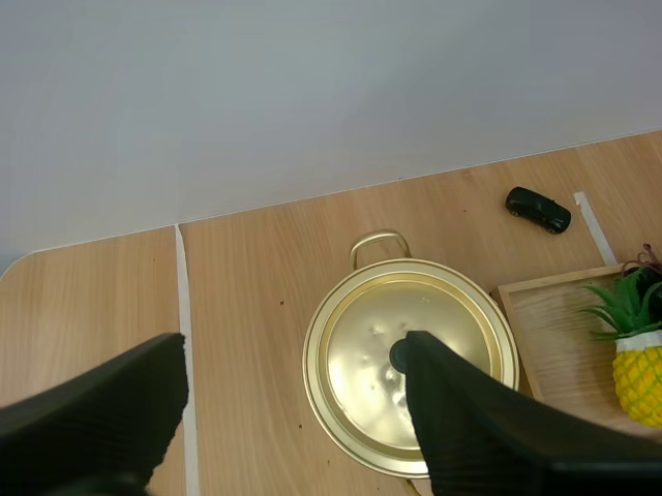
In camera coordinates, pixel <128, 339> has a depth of four hundred twenty-nine millimetres.
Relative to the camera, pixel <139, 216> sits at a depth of four hundred fifty millimetres.
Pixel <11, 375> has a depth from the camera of four hundred twenty-five millimetres.
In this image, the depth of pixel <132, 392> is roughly eighty-seven millimetres.
